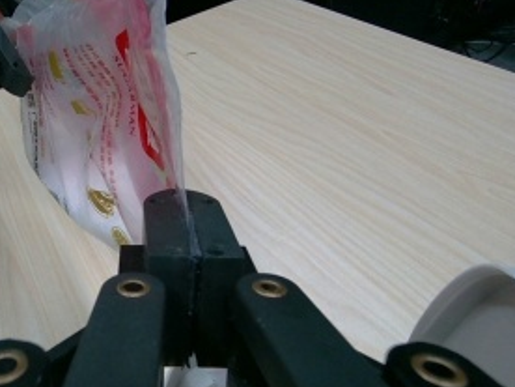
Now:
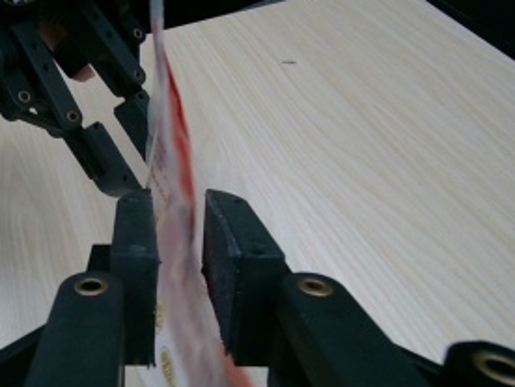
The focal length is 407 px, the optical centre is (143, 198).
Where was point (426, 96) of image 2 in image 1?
[297, 53]
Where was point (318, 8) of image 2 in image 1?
[212, 17]
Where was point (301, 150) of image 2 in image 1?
[203, 104]
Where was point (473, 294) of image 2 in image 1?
[337, 163]
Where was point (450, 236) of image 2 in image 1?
[319, 132]
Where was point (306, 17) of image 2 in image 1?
[204, 24]
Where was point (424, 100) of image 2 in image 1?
[296, 56]
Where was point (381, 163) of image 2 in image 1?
[264, 100]
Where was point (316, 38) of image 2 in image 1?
[211, 35]
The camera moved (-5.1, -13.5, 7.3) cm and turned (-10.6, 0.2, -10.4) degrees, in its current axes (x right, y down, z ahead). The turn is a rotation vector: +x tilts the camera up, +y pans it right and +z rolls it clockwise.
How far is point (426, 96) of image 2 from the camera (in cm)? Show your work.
In image 1: (297, 53)
Lens distortion: small
Corrected for the turn = (297, 53) rotated by (10.6, -0.2, 10.4) degrees = (341, -4)
Disparity in y = -4 - 96 = -100 px
Pixels from centre = -4 - 198 = -202 px
Depth = (focal length * move down - pixels from centre * move ahead) / disparity = (407 * (-13.5) - (-202) * 7.3) / (-100) = (-5494.5 - (-1474.6)) / (-100) = -4019.9 / (-100) = 40.2 cm
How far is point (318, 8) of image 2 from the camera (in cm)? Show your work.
In image 1: (212, 17)
Lens distortion: small
Corrected for the turn = (212, 17) rotated by (10.6, -0.2, 10.4) degrees = (260, -64)
Disparity in y = -64 - 8 = -72 px
Pixels from centre = -64 - 198 = -262 px
Depth = (focal length * move down - pixels from centre * move ahead) / disparity = (407 * (-13.5) - (-262) * 7.3) / (-72) = (-5494.5 - (-1912.6)) / (-72) = -3581.9 / (-72) = 49.7 cm
